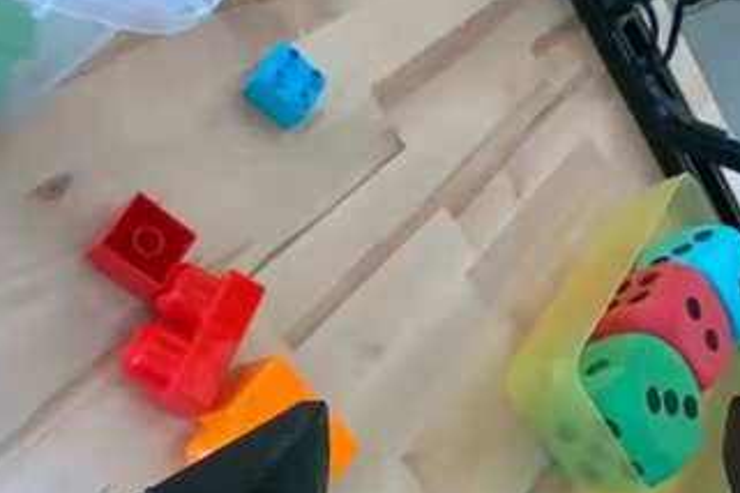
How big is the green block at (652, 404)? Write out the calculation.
Real size ≈ 9.3 cm
Edge pixels: (612, 338), (688, 462)
Size in pixels = sqrt((688 - 612)^2 + (462 - 338)^2) = 145 px
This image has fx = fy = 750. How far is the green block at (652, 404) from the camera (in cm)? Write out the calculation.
Depth = focal length * real size / size in pixels = 750 * 9.3 / 145 = 48.1 cm
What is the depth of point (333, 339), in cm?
40.6
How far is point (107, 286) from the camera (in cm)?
32.7
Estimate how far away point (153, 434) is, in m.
0.33
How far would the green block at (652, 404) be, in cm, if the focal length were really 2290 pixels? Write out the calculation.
Depth = focal length * real size / size in pixels = 2290 * 9.3 / 145 = 146.9 cm
